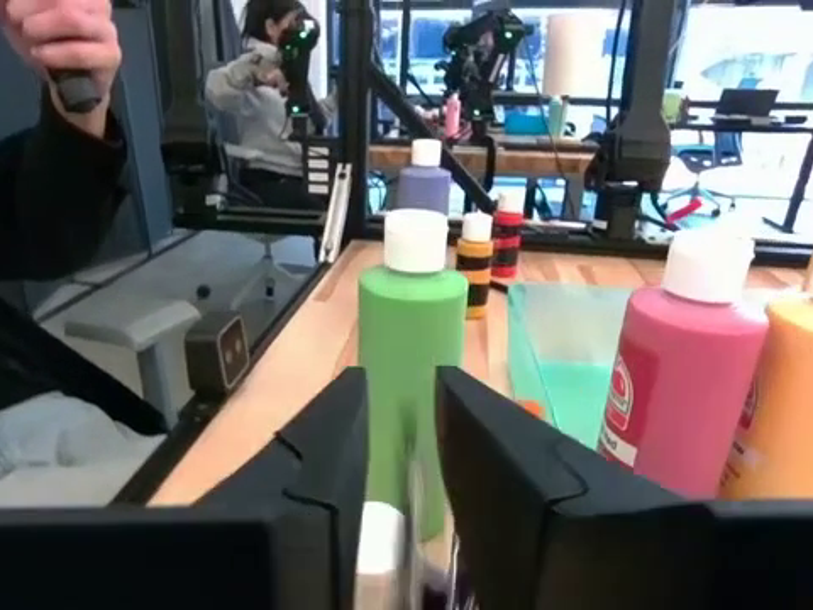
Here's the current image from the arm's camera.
The along-axis distance from the fingertips to the small white cap near <380, 546> works out to 2 cm.
To line up on the small white cap near <380, 546>, the camera view shows the gripper should go down.
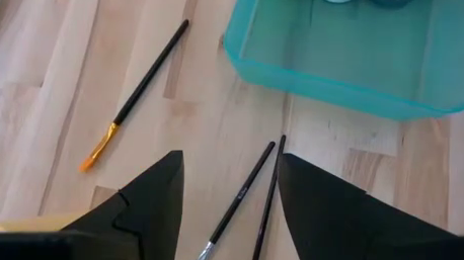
The along-axis distance from the fingertips to the teal bin near <351, 65> works out to 21 cm.
